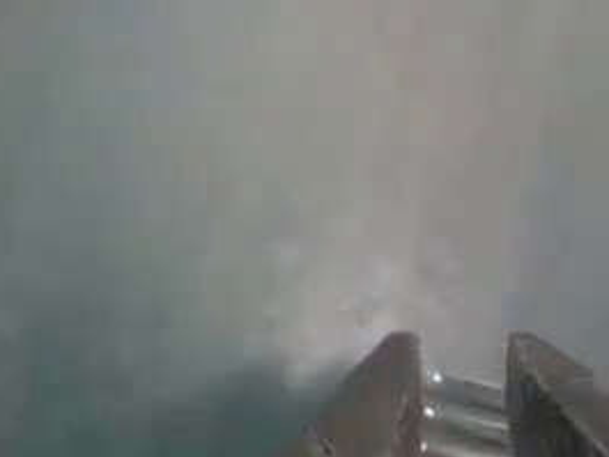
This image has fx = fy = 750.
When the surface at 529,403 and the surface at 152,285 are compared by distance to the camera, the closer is the surface at 529,403.
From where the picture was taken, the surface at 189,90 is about 16.2 cm away.
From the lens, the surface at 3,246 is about 15.0 cm away.
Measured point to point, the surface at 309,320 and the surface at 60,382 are 4.9 cm apart.
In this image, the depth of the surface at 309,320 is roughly 15.6 cm.
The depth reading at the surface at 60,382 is 14.6 cm.
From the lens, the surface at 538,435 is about 8.2 cm away.
